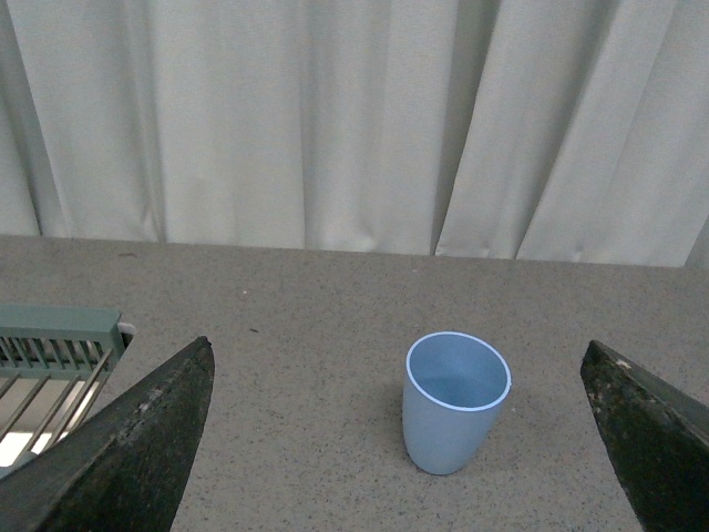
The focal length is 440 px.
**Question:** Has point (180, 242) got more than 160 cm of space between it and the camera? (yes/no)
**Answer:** No.

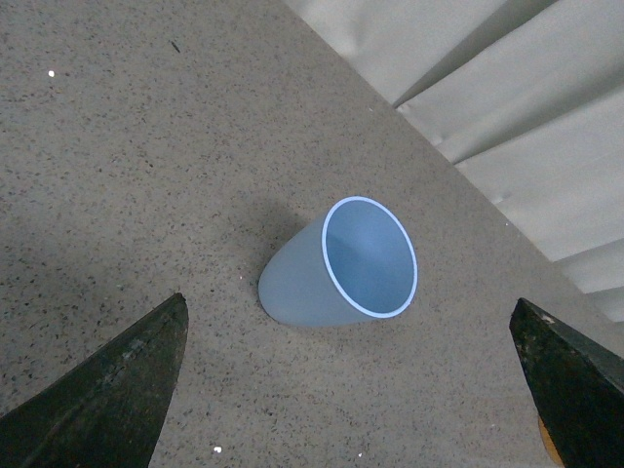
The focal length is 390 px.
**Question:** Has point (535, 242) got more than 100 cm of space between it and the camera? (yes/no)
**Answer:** No.

